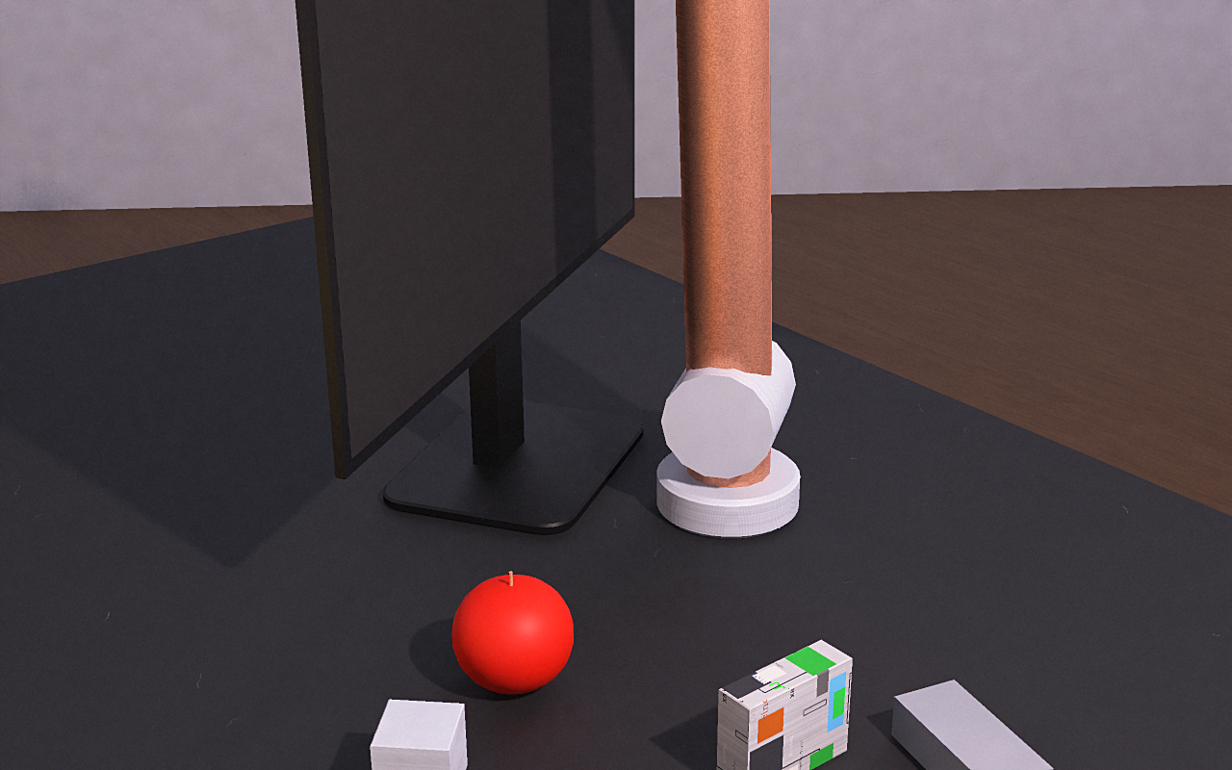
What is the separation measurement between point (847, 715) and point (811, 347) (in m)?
0.68

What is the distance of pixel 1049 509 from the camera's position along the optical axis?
4.379 feet

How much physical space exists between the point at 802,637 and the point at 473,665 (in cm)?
24.5

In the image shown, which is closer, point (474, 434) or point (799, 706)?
point (799, 706)

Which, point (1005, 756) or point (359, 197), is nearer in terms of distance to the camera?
point (1005, 756)

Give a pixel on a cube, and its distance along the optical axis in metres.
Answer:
(420, 736), 0.976 metres

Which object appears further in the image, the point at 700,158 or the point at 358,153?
the point at 700,158

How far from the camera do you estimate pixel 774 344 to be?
1323mm

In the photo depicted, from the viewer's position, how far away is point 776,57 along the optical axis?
4.08 metres

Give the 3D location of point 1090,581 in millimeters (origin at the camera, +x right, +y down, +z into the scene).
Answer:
(360, 149, 1229)

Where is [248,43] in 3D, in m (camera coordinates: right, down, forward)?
(-0.904, -0.840, 3.998)

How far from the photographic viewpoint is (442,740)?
97.3cm

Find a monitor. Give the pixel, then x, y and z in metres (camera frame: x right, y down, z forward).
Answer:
(465, 234), at (-0.114, -0.114, 1.230)

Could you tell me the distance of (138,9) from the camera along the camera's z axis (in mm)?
3950

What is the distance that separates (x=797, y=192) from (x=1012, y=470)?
289.0 centimetres

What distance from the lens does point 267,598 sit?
3.984 feet

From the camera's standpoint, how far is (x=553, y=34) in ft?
4.42

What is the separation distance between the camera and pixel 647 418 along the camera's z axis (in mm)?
1501

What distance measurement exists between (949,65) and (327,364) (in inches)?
130.65
